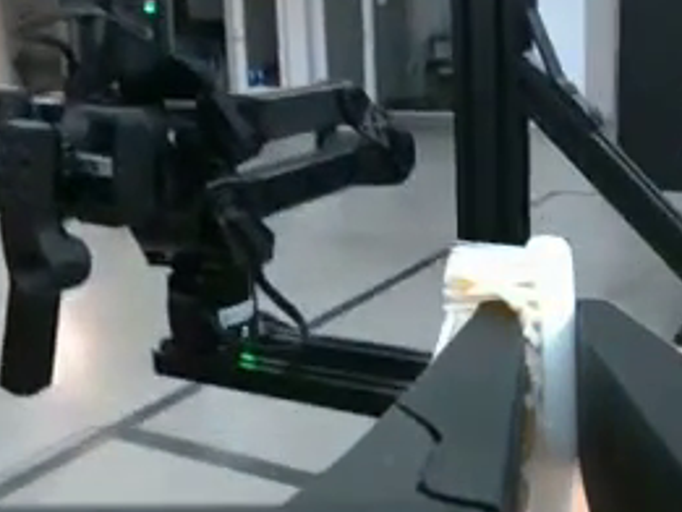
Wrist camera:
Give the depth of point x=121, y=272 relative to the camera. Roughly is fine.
~383 centimetres

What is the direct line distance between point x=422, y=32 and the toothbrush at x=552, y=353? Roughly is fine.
~502 centimetres

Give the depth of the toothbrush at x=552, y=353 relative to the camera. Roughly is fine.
~9 centimetres

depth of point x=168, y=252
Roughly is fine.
~62 centimetres

